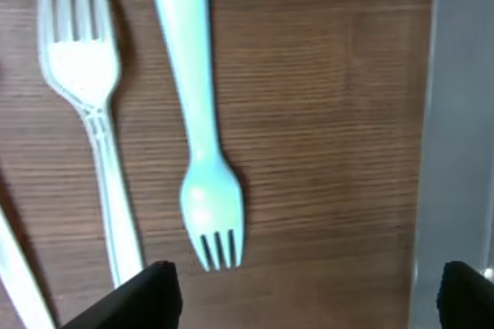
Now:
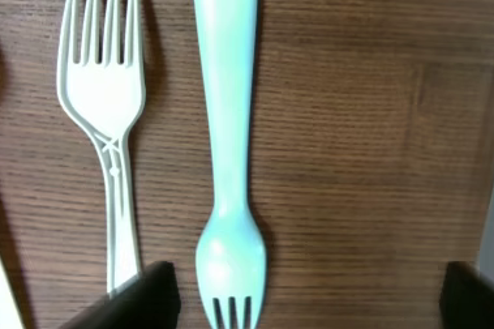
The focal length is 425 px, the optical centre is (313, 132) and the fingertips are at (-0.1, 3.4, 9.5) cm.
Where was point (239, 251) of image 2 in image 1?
[218, 194]
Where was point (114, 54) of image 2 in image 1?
[88, 32]
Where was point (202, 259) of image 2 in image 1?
[186, 205]
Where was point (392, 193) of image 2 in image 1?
[342, 128]
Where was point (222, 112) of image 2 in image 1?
[187, 76]
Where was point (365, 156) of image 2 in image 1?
[315, 98]
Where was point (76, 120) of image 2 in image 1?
[62, 94]
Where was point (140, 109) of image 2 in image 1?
[116, 78]
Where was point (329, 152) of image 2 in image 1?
[284, 98]
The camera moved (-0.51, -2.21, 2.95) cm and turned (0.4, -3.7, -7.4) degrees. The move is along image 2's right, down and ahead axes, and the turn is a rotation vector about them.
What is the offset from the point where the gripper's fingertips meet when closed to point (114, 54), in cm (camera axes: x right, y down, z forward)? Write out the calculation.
Same point in image 1: (88, 32)
Lens distortion: small
Corrected for the turn = (88, 32) rotated by (-0.4, 3.7, 7.4) degrees = (136, 13)
Parallax in y = 13 - 54 = -41 px
Pixels from centre = 13 - 132 = -119 px
Depth = (focal length * move down - pixels from centre * move ahead) / parallax = (425 * (-2.21) - (-119) * 2.95) / (-41) = (-939.25 - (-351.05)) / (-41) = -588.2 / (-41) = 14.3 cm
Right of the camera = (x - centre x) * depth / focal length = (114 - 313) * 14.3 / 425 = -6.7 cm
Down from the camera = (y - centre y) * depth / focal length = (54 - 132) * 14.3 / 425 = -2.6 cm
From the fingertips = (right, down, depth) - fingertips = (-6.7, -2.6, 14.3) - (-0.1, 3.4, 9.5) = (-6.6, -6.0, 4.8) cm
Between the fingers? no
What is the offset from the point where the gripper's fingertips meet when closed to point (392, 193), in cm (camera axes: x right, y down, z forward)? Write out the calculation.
Same point in image 1: (342, 128)
Lens distortion: small
Corrected for the turn = (342, 128) rotated by (-0.4, 3.7, 7.4) degrees = (370, 137)
Parallax in y = 137 - 193 = -56 px
Pixels from centre = 137 - 132 = 5 px
Depth = (focal length * move down - pixels from centre * move ahead) / parallax = (425 * (-2.21) - 5 * 2.95) / (-56) = (-939.25 - 14.75) / (-56) = -954 / (-56) = 17.0 cm
Right of the camera = (x - centre x) * depth / focal length = (392 - 313) * 17.0 / 425 = 3.2 cm
Down from the camera = (y - centre y) * depth / focal length = (193 - 132) * 17.0 / 425 = 2.4 cm
From the fingertips = (right, down, depth) - fingertips = (3.2, 2.4, 17.0) - (-0.1, 3.4, 9.5) = (3.3, -1.0, 7.5) cm
Between the fingers? no
